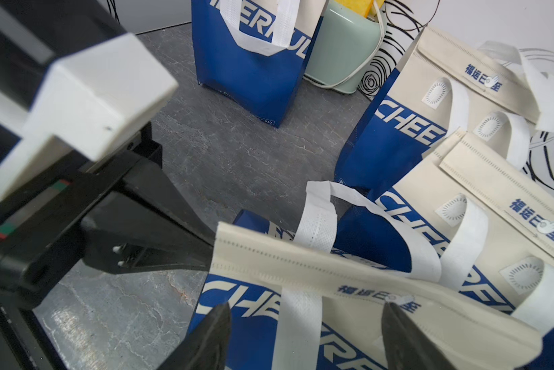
What move in the plane at right angles to the fingers makes the tool tip face the bag near (248, 68) head-on? Round it. Say it as you would aloud. -> Left ten centimetres, up eight centimetres
I'm teleoperating. How do I nudge the gripper in its own frame to get to the white handle near (282, 28)? Round it. Say it as you would aloud. -> Left three centimetres, up thirteen centimetres, forward twenty-eight centimetres
How much further along its pointing direction must the tool tip go to reach the level of the bag near (248, 68)? Round it. Say it as you would aloud. -> Thirty-six centimetres
